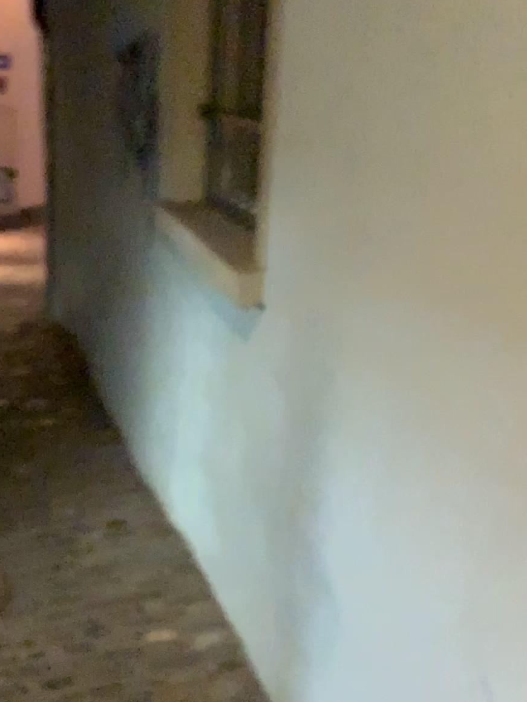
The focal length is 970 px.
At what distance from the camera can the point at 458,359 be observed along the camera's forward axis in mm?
1494

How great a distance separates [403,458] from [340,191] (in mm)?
618

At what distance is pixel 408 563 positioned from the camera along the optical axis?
5.44 ft

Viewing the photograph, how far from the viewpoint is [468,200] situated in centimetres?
146

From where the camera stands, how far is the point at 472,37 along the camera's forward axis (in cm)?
145

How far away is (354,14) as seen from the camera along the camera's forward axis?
1.95 meters

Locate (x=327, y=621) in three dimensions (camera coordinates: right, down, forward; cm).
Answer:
(14, 58, 207)

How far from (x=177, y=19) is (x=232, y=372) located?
1.37m

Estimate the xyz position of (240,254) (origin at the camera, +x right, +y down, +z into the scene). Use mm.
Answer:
(-68, -286, 2915)

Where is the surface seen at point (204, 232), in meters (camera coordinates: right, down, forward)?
(-0.19, -0.38, 3.08)

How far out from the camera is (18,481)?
3.80 m

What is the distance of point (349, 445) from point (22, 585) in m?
1.44

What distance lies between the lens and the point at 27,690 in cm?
238

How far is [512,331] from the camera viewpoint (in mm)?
1320

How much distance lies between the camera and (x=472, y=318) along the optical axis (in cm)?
145

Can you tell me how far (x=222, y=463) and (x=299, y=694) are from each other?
94cm
